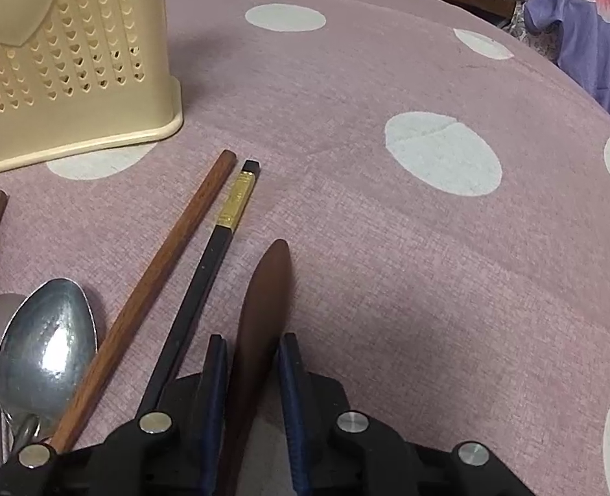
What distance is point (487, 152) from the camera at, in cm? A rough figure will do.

21 cm.

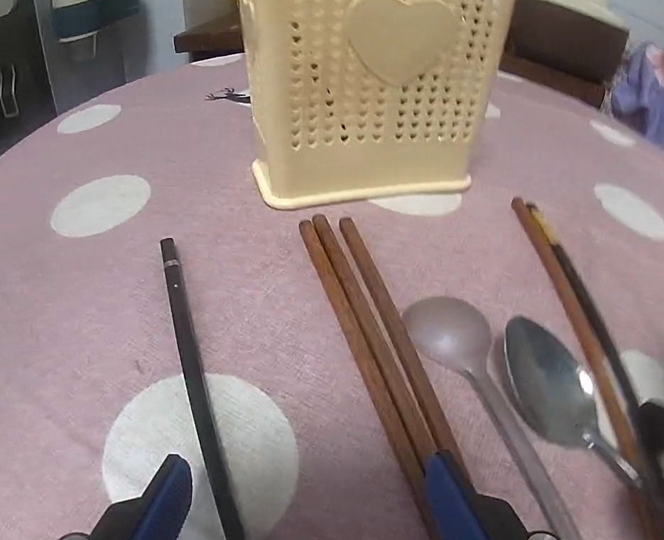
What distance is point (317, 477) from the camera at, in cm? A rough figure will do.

13 cm.

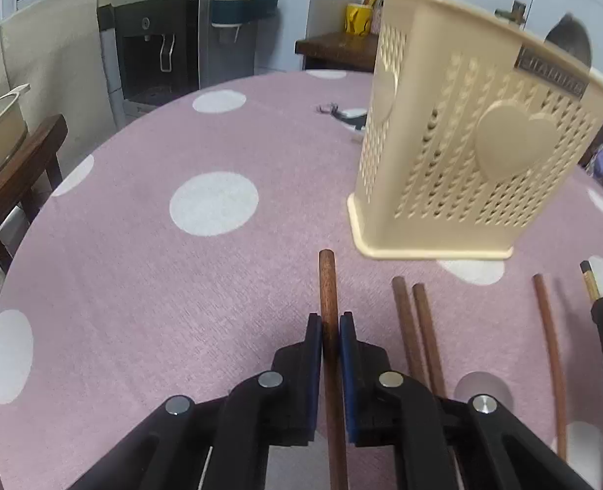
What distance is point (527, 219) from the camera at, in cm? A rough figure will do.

17 cm.

